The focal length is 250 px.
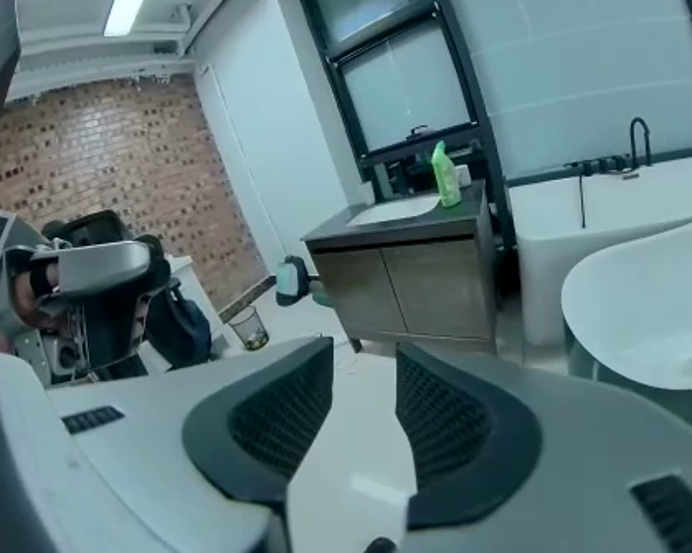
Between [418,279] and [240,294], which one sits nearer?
[418,279]

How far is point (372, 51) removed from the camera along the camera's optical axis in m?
1.251

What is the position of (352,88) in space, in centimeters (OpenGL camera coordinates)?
(2.6, 135.2, -148.0)

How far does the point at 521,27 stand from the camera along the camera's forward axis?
75.4 centimetres

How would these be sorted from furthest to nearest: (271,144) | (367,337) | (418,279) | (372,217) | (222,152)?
(222,152) → (271,144) → (367,337) → (372,217) → (418,279)

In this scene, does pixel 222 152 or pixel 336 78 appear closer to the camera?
pixel 336 78

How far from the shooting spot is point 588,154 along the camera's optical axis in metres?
0.974

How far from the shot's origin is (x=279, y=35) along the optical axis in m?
1.168

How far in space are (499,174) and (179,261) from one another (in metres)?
2.222

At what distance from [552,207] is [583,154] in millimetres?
414

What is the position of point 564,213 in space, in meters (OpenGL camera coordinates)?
(1.259, 0.304, -1.107)

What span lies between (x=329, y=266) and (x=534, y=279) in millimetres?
889

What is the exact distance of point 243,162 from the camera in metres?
2.039

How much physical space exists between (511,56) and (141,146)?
2.814 metres

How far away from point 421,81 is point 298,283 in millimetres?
1868

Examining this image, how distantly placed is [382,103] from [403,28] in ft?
1.727

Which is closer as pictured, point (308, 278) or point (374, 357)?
point (374, 357)

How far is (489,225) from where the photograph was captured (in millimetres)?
937

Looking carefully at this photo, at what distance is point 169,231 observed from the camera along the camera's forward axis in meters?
1.903

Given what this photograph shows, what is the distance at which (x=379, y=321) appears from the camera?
47.67 inches

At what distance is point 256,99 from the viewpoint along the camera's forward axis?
157.1 centimetres

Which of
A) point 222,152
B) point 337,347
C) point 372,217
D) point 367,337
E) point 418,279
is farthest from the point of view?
point 222,152

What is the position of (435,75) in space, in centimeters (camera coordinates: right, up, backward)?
(55.0, 123.8, -116.8)
